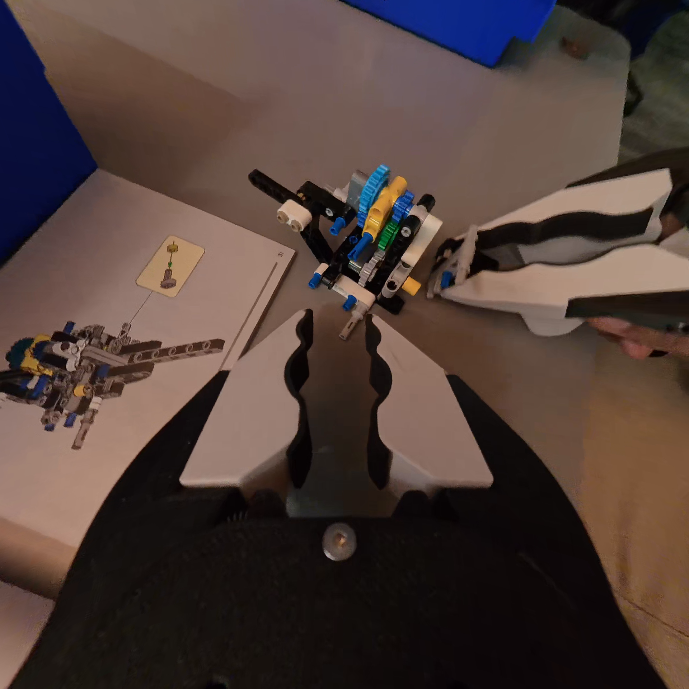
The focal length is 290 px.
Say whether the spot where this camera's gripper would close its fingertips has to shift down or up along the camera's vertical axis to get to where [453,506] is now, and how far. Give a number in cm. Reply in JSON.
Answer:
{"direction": "down", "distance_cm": 4.8}

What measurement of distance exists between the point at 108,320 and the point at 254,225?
0.314 feet

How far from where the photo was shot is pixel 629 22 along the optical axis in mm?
1487

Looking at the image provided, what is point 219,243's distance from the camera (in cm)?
17.0

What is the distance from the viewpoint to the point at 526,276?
0.477 feet

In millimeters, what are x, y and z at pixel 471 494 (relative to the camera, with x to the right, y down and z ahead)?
(27, 32, 62)

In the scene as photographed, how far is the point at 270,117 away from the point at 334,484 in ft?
0.821

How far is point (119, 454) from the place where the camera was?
0.428ft

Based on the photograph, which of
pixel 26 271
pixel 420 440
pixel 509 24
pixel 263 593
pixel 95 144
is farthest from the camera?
pixel 509 24

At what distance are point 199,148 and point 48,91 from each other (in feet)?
0.239

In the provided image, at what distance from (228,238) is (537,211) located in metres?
0.177

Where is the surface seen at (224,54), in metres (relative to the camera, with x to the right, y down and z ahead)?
(-0.093, -0.224, 0.224)

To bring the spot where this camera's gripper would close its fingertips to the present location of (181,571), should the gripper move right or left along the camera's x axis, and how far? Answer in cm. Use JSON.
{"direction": "left", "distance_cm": 2.6}

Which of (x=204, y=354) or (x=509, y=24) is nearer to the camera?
(x=204, y=354)

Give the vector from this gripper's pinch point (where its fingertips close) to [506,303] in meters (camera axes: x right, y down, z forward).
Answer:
(0.085, -0.007, 0.000)

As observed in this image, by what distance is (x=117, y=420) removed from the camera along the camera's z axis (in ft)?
0.441

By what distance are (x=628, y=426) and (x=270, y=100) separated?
0.333 meters

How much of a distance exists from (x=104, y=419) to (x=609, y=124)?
0.461 m

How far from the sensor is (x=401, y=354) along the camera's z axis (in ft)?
0.342

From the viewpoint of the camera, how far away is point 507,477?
6.5 centimetres

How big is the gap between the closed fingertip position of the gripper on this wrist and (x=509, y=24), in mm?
301

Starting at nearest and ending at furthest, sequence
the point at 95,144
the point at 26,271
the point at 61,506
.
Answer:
the point at 61,506 → the point at 26,271 → the point at 95,144

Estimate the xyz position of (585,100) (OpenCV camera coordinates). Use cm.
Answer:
(23.5, -23.9, 28.2)

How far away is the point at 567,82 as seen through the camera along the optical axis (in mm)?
288

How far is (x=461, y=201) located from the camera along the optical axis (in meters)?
0.216

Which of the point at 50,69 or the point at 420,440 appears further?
the point at 50,69

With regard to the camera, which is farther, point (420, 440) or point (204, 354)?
point (204, 354)
